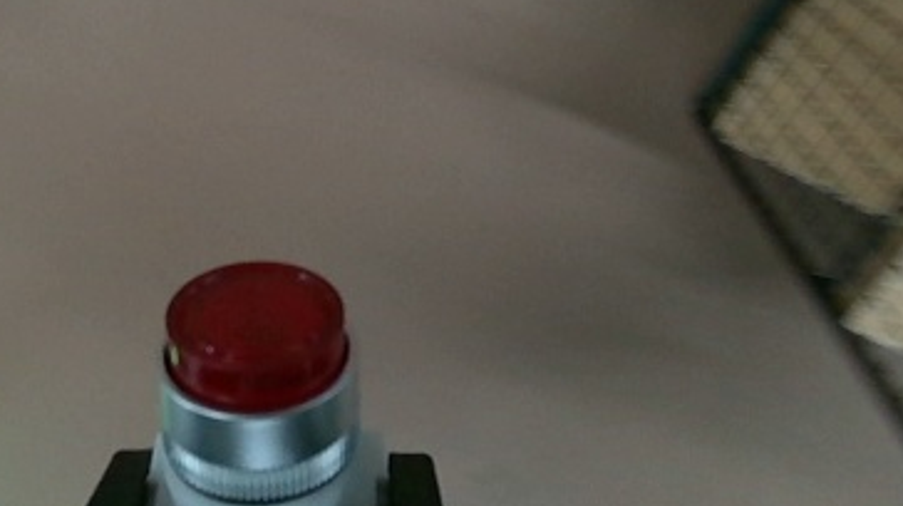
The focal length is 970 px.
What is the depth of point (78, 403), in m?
0.551
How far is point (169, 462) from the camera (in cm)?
13.4
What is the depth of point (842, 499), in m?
0.539
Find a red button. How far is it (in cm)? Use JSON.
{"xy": [259, 346], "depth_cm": 12.4}
